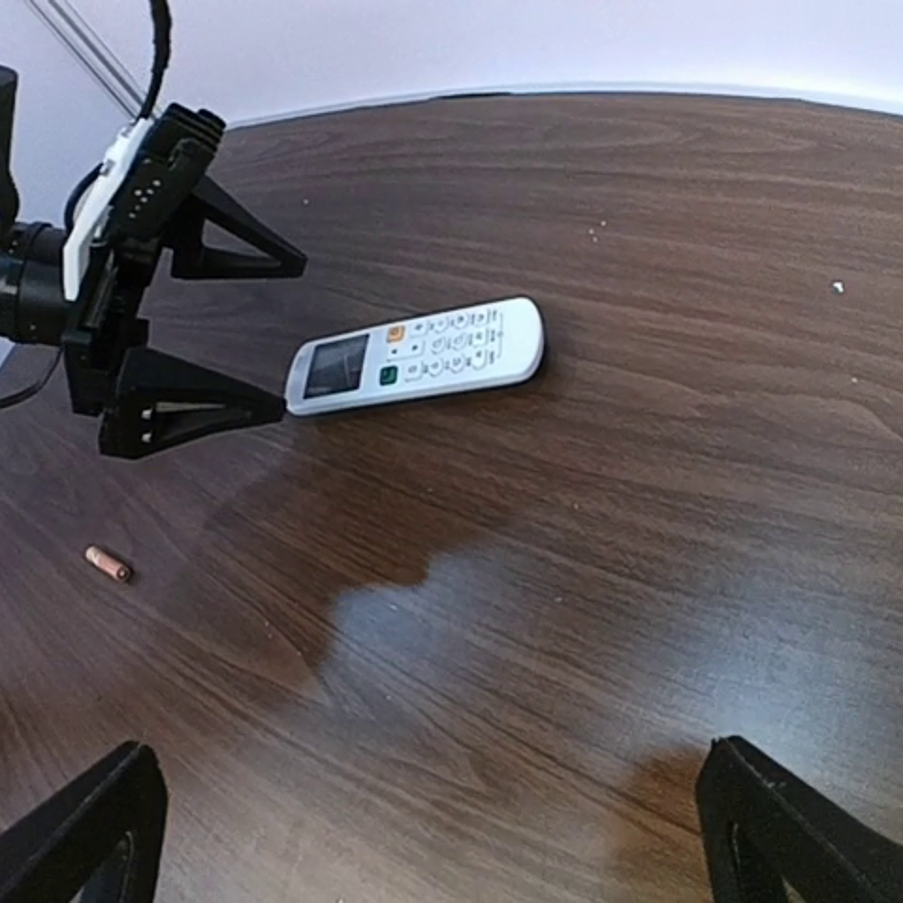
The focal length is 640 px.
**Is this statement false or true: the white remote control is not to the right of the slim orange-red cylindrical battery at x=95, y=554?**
false

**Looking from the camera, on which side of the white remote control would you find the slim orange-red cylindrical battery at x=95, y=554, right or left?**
left

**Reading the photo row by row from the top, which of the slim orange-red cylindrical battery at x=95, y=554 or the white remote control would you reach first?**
the white remote control

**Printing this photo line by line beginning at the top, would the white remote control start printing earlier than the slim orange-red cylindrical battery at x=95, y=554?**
yes

